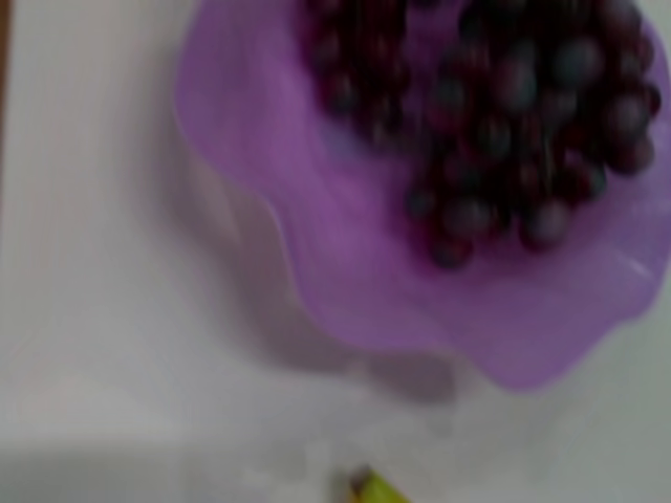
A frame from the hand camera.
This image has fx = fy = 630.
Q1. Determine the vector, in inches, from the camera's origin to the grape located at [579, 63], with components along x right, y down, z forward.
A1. [3.5, -2.8, 9.6]

